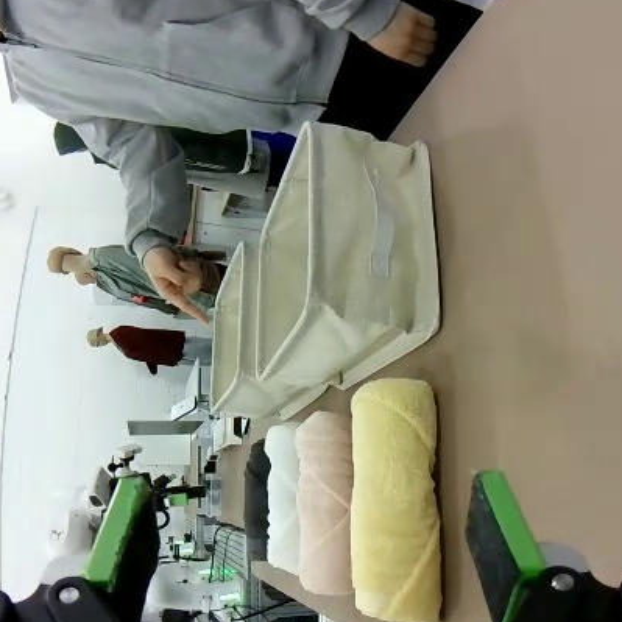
Query: Would a 3 centimeters slot accommodate the yellow towel at (395, 510) widthwise?
Result: no
Query: What is the depth value of the beige towel at (323, 438)? Use cm. Use a full sentence.
Result: Measured from the camera, the beige towel at (323, 438) is 65.6 centimeters away.
Query: Find the depth of the yellow towel at (395, 510). Use cm. Use a full sentence.
Result: Seen from the camera, the yellow towel at (395, 510) lies at a depth of 46.3 centimeters.
